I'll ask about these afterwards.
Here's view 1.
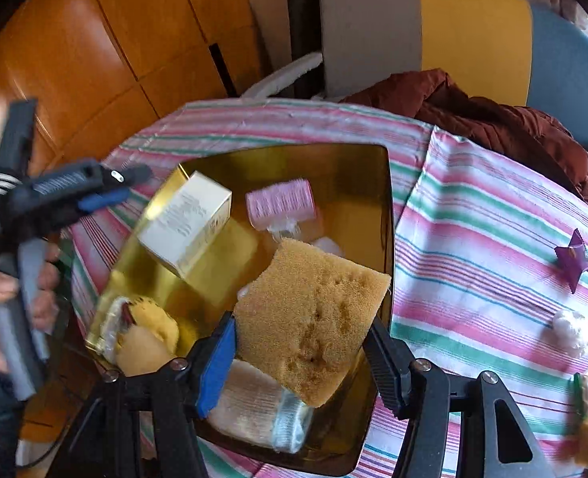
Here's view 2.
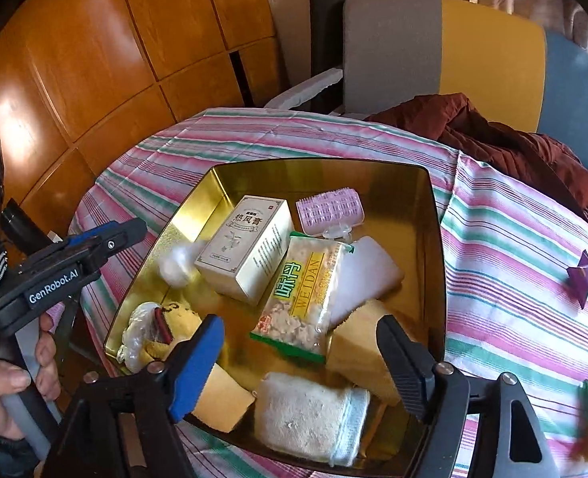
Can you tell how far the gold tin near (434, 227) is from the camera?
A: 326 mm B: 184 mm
B

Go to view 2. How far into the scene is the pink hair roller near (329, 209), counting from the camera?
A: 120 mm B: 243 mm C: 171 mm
B

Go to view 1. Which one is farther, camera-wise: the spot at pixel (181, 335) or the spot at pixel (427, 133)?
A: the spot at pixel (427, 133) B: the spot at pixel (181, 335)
A

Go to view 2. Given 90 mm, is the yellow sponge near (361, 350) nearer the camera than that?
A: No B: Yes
A

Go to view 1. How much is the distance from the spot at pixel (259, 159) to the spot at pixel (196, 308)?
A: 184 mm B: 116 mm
A

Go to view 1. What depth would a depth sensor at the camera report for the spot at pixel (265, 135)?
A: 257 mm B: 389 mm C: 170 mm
B

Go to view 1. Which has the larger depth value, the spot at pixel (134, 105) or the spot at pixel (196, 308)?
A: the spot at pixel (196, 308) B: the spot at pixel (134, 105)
B

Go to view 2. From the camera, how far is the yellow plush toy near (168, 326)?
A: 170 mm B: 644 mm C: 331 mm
A

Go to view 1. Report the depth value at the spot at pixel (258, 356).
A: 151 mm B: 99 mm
B

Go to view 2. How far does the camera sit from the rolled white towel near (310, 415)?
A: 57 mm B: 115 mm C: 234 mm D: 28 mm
B

